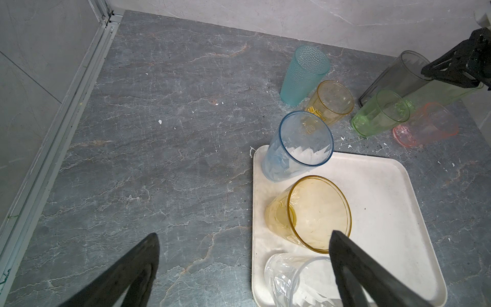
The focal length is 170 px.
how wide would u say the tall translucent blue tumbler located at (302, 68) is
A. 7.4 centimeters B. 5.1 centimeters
A. 7.4 centimeters
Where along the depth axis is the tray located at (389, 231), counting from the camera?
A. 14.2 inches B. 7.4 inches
A. 14.2 inches
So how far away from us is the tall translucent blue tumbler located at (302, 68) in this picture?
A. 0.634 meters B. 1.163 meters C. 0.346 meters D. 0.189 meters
C. 0.346 meters
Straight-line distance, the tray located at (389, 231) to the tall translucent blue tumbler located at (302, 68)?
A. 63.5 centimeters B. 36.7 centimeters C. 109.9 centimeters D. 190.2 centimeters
B. 36.7 centimeters
